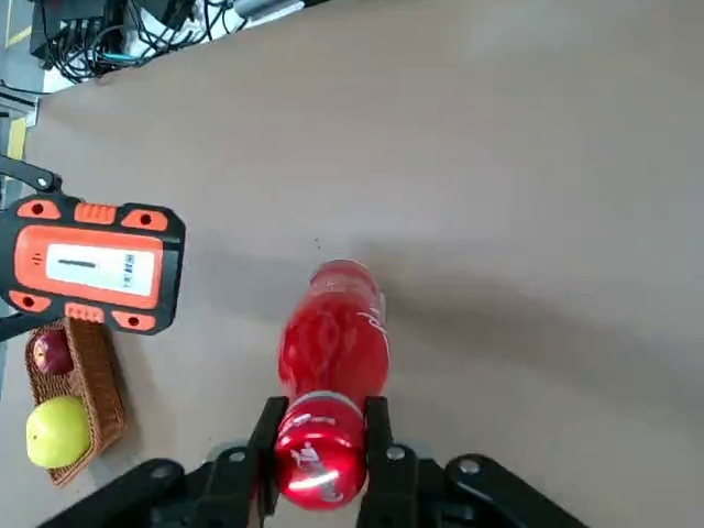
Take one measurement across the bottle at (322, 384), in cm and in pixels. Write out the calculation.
True size ≈ 4.1 cm
Endpoints: (282, 383), (383, 386)
Size in pixels = sqrt((383 - 282)^2 + (386 - 383)^2) = 101 px
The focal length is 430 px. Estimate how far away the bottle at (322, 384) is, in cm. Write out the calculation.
Depth = focal length * true size / size in pixels = 430 * 4.1 / 101 = 17.5 cm
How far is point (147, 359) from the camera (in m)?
0.67
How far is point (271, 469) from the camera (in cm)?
11.8
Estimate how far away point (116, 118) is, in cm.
77.2
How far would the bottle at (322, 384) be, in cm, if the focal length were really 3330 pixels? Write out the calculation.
Depth = focal length * true size / size in pixels = 3330 * 4.1 / 101 = 135.2 cm
